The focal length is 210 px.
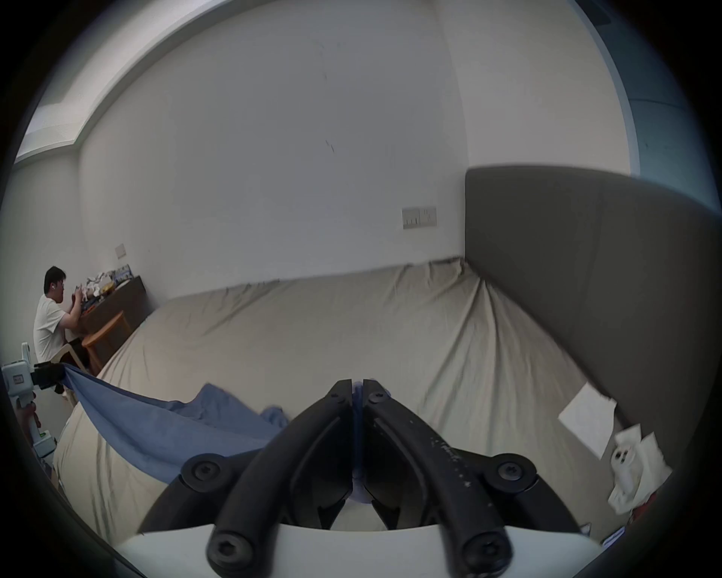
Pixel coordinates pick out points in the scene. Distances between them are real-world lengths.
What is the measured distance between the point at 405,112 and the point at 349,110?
261 millimetres

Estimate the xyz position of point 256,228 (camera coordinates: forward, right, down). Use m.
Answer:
(0.989, -0.542, -0.315)

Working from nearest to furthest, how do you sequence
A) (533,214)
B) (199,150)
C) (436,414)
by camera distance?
(436,414), (533,214), (199,150)

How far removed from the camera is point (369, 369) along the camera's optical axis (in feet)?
1.712

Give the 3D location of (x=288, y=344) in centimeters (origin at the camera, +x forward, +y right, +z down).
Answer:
(64.1, -23.2, 17.6)

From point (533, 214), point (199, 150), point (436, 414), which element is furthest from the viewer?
point (199, 150)

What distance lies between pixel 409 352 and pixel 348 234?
681 mm

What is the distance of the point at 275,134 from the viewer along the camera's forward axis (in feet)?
2.579

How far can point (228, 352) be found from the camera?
62.1 centimetres

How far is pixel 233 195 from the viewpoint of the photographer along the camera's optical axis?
0.899 metres

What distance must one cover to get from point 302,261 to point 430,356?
0.807m

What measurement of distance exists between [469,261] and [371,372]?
2.631ft

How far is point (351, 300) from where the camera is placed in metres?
0.852

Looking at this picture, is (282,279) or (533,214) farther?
(282,279)

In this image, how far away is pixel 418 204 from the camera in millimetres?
975

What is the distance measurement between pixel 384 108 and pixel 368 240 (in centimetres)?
66.6

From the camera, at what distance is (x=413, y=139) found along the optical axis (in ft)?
2.719

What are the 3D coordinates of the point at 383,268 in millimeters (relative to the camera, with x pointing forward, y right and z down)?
(1103, 117, -112)

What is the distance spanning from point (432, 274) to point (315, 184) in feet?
2.286

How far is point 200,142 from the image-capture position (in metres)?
0.738

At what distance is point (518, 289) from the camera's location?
63.2 cm

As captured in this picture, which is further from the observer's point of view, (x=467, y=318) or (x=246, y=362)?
(x=467, y=318)

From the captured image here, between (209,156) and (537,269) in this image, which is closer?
(537,269)
